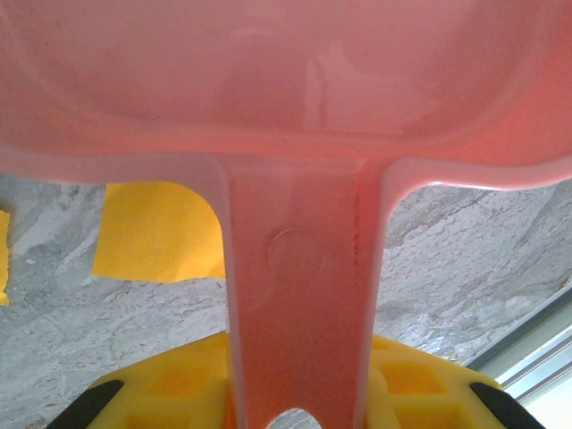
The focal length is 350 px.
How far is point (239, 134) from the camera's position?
0.302 feet

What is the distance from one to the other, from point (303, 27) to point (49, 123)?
0.06 metres

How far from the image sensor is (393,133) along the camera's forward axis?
0.09 m

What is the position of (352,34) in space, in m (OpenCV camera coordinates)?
(0.016, -0.046, 0.089)

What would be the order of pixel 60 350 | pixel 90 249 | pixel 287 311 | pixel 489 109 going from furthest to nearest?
pixel 60 350 > pixel 90 249 > pixel 489 109 > pixel 287 311

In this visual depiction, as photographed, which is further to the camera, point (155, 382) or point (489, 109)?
point (489, 109)

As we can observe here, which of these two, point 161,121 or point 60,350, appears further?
point 60,350

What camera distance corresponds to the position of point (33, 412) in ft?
0.55

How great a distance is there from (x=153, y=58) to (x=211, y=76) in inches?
0.58

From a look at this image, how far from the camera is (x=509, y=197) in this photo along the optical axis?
0.482ft

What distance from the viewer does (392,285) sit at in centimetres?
16.3

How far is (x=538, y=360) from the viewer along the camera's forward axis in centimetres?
22.9

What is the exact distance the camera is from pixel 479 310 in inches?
7.28

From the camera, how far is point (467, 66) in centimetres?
9.0

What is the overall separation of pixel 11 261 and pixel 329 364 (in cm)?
12.3

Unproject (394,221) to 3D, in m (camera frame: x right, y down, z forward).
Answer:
(0.042, 0.002, 0.143)

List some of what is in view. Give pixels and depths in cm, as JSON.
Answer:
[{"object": "pink dustpan", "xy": [286, 80], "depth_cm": 9.1}]

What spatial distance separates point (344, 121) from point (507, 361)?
0.23 metres
